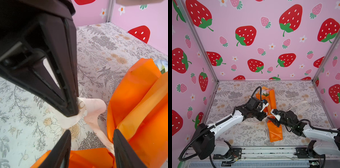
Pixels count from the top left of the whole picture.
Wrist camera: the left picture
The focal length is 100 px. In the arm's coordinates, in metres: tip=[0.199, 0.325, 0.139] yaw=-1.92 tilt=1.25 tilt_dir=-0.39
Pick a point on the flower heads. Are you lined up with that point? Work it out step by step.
Flower heads: at (163, 64)
Going straight down, the gripper lands at: (87, 148)
Gap right in the picture ≈ 0.219 m
Gap up in the picture ≈ 0.194 m
Picture right, in the arm's axes = (cos(yaw), sin(yaw)) = (cos(-1.92), sin(-1.92)) = (-0.342, -0.940)
Picture up, in the arm's axes = (-sin(yaw), cos(yaw)) = (0.940, -0.342)
Move = gap right × picture right + gap up × picture up = 0.219 × (-0.342, -0.940) + 0.194 × (0.940, -0.342) = (0.107, -0.272) m
Target = tip + move = (0.199, 0.325) + (0.107, -0.272) = (0.306, 0.053) m
Distance to move = √(0.107² + (-0.272)²) = 0.292 m
Lined up (within 0.02 m)? 0.292 ≥ 0.02, so no
